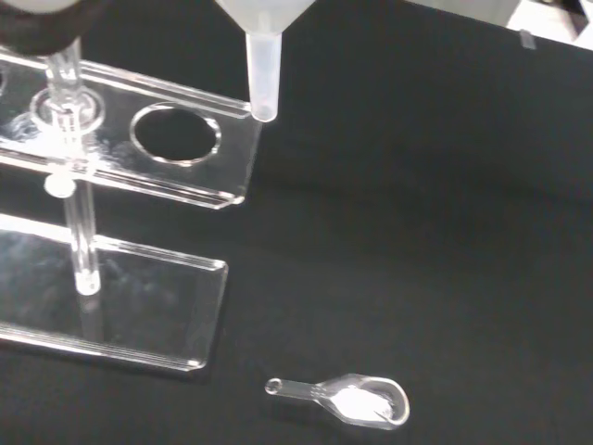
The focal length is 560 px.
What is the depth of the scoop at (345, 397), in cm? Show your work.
True size: about 10.9 cm
Endpoints: (265, 385), (410, 407)
Apparent size = sqrt((410 - 265)^2 + (407 - 385)^2) = 147 px
Distance from the camera = focal length * true size / apparent size = 560 * 10.9 / 147 = 41.5 cm
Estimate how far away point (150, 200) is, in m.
0.50
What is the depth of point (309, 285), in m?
0.48
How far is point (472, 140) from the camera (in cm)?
65.5
